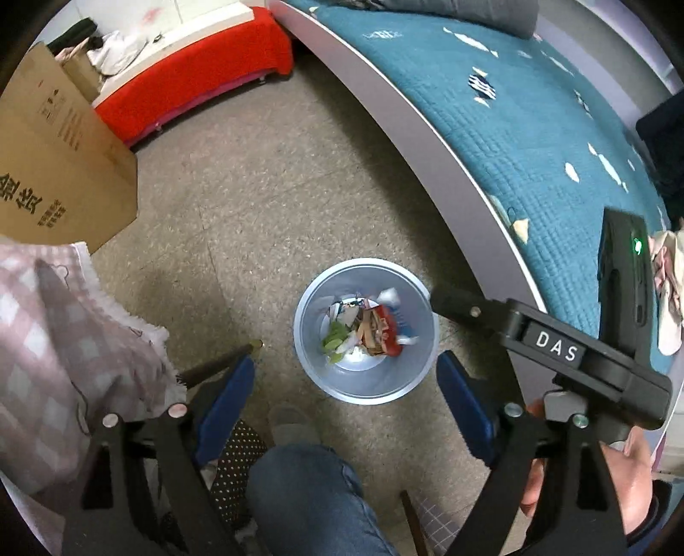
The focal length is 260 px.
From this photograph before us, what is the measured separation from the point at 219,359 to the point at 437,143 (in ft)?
1.823

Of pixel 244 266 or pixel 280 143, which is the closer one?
pixel 244 266

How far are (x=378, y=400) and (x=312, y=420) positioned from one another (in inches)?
12.67

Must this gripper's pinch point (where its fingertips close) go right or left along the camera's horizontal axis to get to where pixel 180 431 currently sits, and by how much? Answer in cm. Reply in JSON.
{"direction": "left", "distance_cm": 4.9}

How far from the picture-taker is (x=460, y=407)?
0.084m

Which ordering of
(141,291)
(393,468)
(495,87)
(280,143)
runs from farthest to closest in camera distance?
(280,143), (141,291), (393,468), (495,87)

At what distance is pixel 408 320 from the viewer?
1.774 ft

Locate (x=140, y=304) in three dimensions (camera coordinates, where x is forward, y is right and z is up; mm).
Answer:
(670, -665, -60)

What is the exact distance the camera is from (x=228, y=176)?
2.516 feet

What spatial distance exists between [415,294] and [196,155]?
2.973 ft

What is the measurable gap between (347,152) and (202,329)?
71.4 centimetres

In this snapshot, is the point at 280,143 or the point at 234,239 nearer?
the point at 234,239

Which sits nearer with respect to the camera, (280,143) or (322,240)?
(322,240)

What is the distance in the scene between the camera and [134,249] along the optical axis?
705 millimetres

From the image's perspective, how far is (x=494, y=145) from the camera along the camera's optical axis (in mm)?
322

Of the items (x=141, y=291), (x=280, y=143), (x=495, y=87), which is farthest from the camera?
(x=280, y=143)

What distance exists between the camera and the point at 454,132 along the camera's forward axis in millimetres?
334

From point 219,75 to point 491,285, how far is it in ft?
3.712

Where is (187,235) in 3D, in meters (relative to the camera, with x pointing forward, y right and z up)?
(0.721, -0.496, 0.159)

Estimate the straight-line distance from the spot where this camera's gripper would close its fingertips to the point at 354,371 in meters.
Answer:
0.501

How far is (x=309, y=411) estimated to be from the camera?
25.31 inches

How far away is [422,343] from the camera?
481 millimetres

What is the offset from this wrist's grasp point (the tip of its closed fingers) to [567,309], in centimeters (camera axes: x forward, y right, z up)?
(14.4, 32.0, 0.1)

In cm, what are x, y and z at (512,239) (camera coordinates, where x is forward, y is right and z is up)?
(31.5, 24.0, 6.6)

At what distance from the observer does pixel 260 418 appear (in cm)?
63.0

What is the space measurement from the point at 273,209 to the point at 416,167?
452mm

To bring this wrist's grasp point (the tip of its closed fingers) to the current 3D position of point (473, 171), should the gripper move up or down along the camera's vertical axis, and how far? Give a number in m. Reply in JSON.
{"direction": "up", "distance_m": 0.204}
